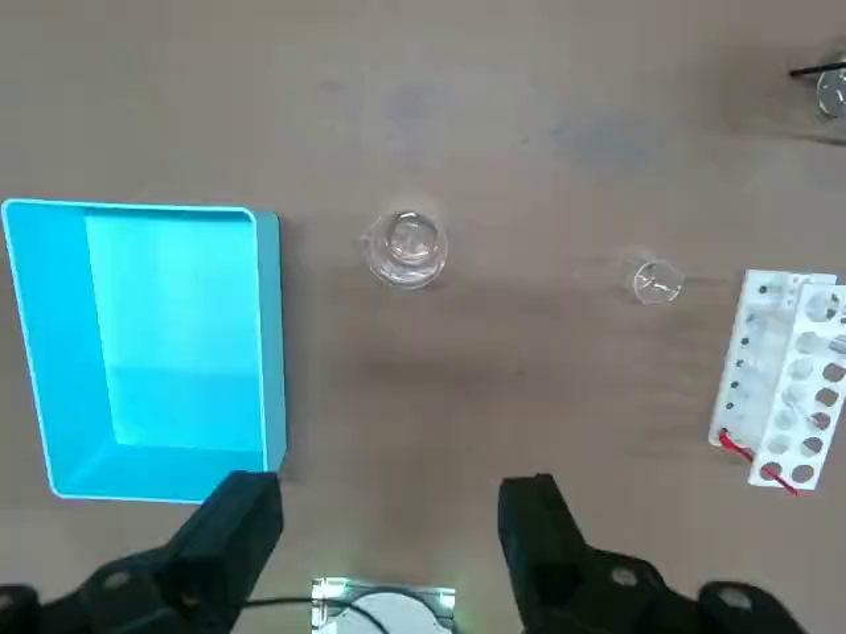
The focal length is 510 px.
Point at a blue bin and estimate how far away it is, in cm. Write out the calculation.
Location: (151, 303)
Opposite edges: (140, 204), (150, 499)
Span in pixels = √((150 - 140)² + (499 - 204)²) = 295 px
True span ≈ 33.8 cm
Distance from the camera = focal length × true span / span in pixels = 510 × 33.8 / 295 = 58.4 cm
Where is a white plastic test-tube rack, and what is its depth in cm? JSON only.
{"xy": [783, 383], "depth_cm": 51.6}
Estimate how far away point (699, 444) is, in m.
0.641
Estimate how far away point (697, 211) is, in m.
0.565
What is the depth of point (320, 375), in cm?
62.8
